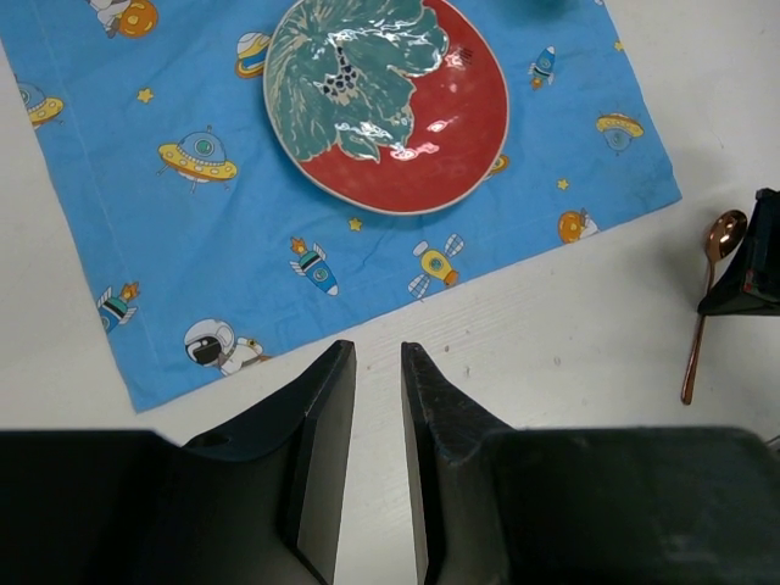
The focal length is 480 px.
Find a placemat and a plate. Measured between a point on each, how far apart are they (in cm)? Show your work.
Placemat: at (221, 261), depth ≈ 37.2 cm
Plate: at (385, 90), depth ≈ 42.0 cm
Difference across the image ≈ 20.1 cm
Depth difference = 42.0 - 37.2 = 4.8 cm
Total distance = √(difference across the image² + depth difference²) = √(20.1² + 4.8²) = 20.7 cm
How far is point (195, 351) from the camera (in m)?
0.360
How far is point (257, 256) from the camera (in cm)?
37.9
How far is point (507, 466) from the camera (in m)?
0.033
